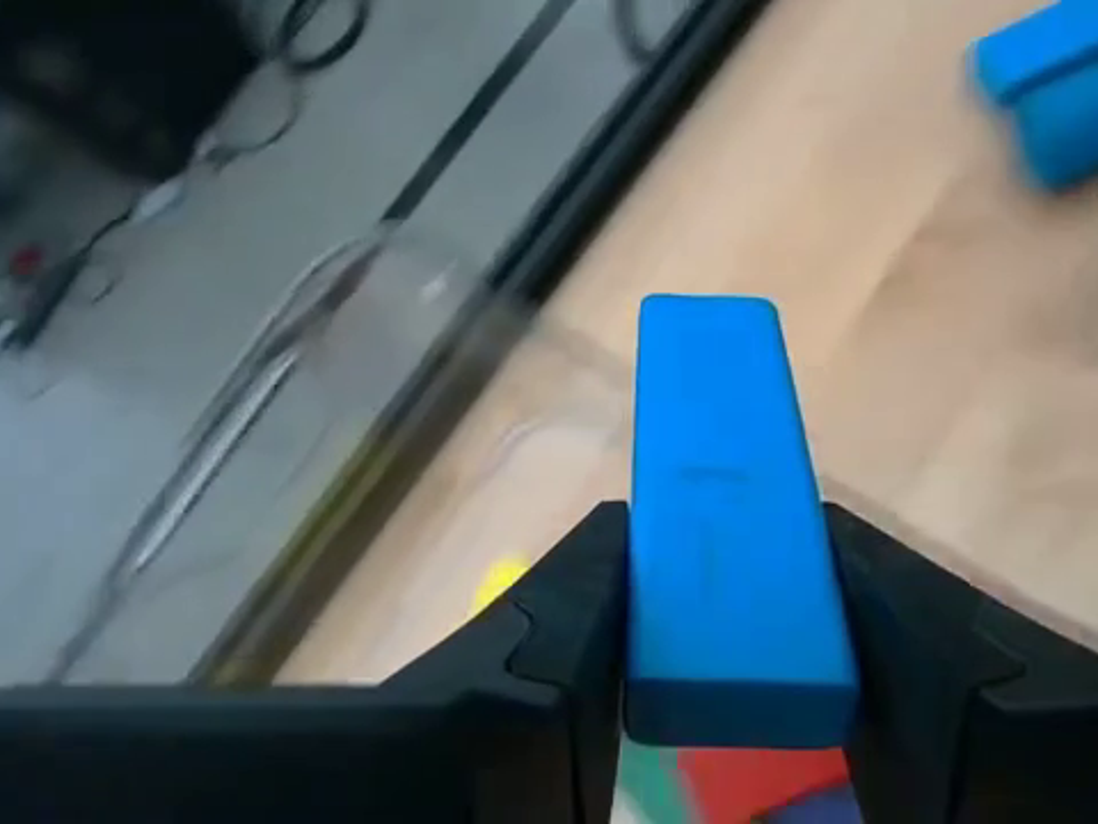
How far is the blue bar seen at (707, 458) from me, looking through this camera, in centimetres? A rough figure will do. 10cm
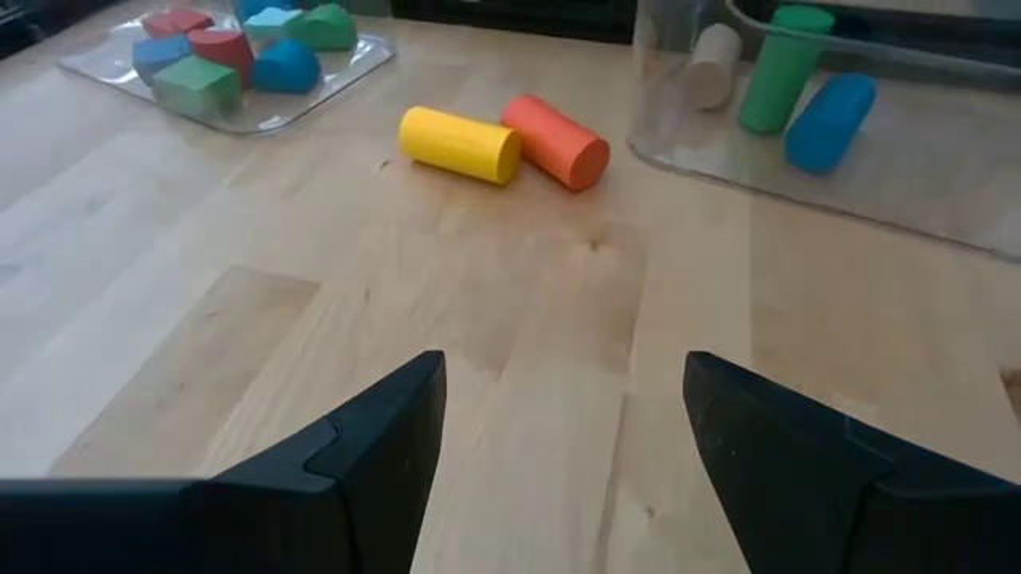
How far is the orange cylinder seen at (557, 141) from me, looking through this camera, in centimetres? A rough figure will do. 27cm
